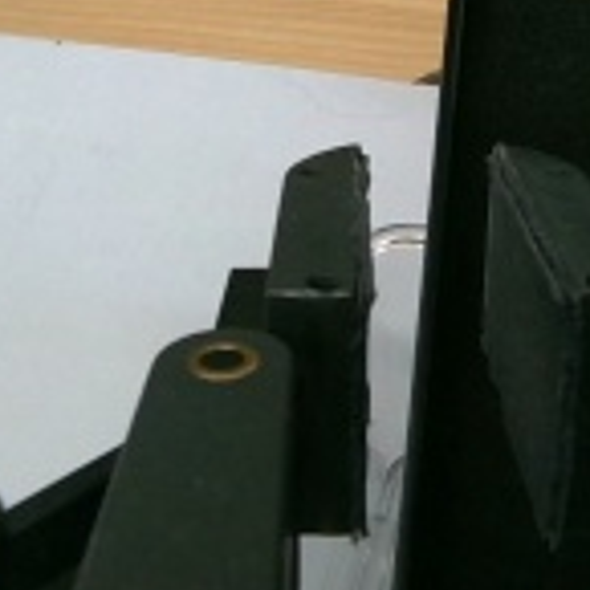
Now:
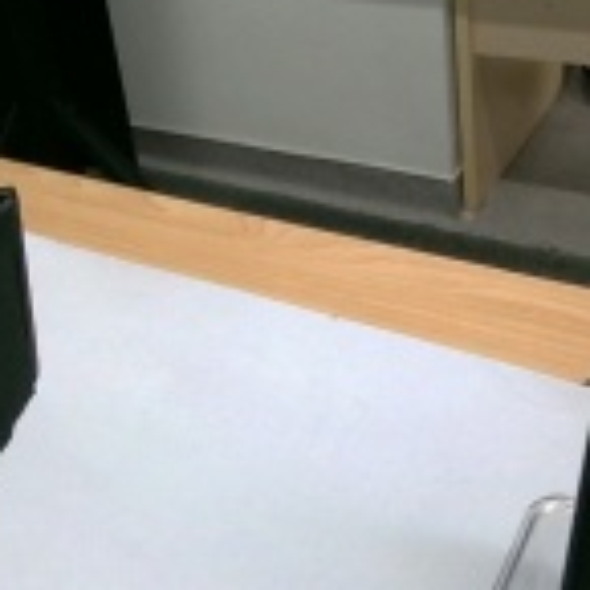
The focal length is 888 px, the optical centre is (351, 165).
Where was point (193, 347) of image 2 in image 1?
out of view
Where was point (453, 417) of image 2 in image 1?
[237, 149]
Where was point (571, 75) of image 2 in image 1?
out of view
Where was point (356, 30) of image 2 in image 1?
out of view
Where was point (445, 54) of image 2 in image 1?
out of view
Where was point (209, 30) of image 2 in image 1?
out of view
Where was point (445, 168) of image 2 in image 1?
out of view
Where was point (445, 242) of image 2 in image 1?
out of view
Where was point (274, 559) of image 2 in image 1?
out of view
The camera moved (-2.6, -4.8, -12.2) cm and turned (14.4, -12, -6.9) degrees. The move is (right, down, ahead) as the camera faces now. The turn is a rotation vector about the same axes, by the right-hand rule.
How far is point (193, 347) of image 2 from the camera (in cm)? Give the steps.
Match in image 1: out of view, so can't triangulate
Estimated depth ≈ 45.1 cm
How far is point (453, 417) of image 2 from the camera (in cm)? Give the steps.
Match in image 1: (237, 149)
Lens distortion: small
Without the rotation = (237, 149) rotated by (-14.4, 12, 6.9) degrees = (413, 373)
Shift in y = 373 - 417 = -44 px
Pixels from centre = 373 - 165 = 208 px
Depth = (focal length × move down - pixels from centre × move ahead) / shift = (888 × (-4.8) - 208 × (-12.2)) / (-44) = (-4262.4 - (-2537.6)) / (-44) = -1724.8 / (-44) = 39.2 cm
